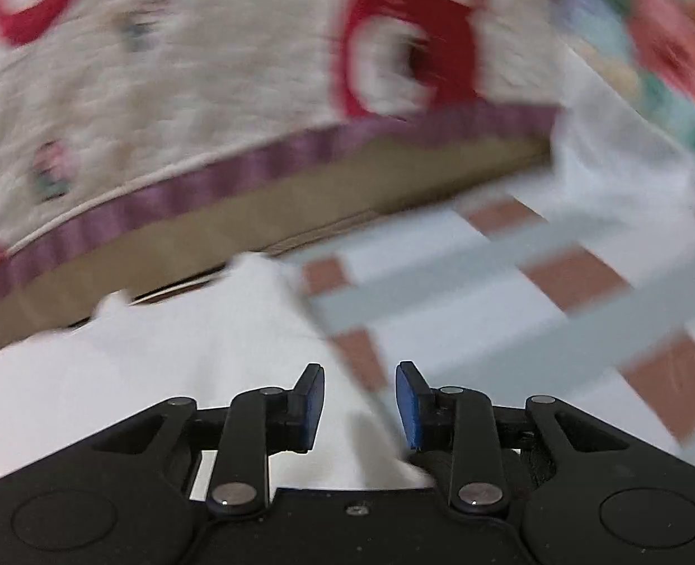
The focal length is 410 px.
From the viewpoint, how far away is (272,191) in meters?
0.467

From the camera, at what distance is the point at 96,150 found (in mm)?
397

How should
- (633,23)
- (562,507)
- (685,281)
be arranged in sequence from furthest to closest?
(633,23), (685,281), (562,507)

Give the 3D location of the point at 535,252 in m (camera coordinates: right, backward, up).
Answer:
(0.168, -0.342, 0.026)

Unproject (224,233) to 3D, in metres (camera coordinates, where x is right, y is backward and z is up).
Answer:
(-0.148, -0.483, 0.059)

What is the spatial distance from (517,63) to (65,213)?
0.588m

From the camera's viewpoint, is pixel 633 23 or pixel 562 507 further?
pixel 633 23

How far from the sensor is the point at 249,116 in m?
0.417

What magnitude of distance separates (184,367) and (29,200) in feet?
1.107

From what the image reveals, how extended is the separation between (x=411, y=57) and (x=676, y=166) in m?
0.335

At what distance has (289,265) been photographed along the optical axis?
451 millimetres

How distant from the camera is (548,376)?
0.773ft

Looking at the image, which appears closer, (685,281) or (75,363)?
(685,281)

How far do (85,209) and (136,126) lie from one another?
0.400ft

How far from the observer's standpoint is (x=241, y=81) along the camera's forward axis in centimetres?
39.7

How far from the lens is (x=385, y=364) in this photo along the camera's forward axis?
0.950 ft

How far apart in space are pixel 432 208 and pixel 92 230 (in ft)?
1.360

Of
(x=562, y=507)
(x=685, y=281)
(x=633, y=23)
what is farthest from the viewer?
(x=633, y=23)

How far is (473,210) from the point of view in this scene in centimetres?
43.6

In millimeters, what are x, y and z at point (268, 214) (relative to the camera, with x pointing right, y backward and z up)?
(-94, -482, 81)

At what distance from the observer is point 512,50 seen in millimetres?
420

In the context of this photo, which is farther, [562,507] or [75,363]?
[75,363]

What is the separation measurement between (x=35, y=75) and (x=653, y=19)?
2.419 ft
